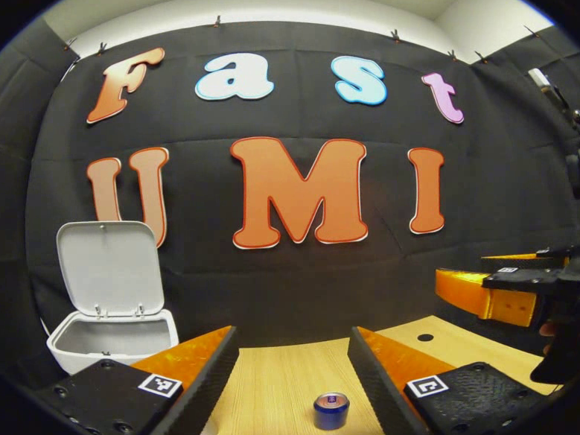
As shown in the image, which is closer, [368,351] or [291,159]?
[368,351]

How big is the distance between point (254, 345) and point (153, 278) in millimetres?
445

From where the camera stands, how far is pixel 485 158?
0.75m

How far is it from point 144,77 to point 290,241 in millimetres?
842

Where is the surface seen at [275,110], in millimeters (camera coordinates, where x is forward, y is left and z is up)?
(657, 43, 368)

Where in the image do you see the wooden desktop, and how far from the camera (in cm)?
(277, 391), 44.3 cm

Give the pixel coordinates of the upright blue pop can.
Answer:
(331, 410)

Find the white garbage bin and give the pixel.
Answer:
(112,339)

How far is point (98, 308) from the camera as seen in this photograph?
331mm

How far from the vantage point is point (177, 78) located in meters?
0.62

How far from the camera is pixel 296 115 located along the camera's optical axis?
667 mm

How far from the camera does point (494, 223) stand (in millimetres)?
761

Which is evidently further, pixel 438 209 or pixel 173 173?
pixel 438 209

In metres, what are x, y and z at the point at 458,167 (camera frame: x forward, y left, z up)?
(0.730, -0.643, 0.213)

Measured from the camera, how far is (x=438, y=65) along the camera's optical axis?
0.71 meters

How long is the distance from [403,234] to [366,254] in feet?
0.49

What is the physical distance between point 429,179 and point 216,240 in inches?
27.83

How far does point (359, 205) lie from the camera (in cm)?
65.8

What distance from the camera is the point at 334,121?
2.190ft

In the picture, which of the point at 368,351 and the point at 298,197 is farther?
the point at 298,197
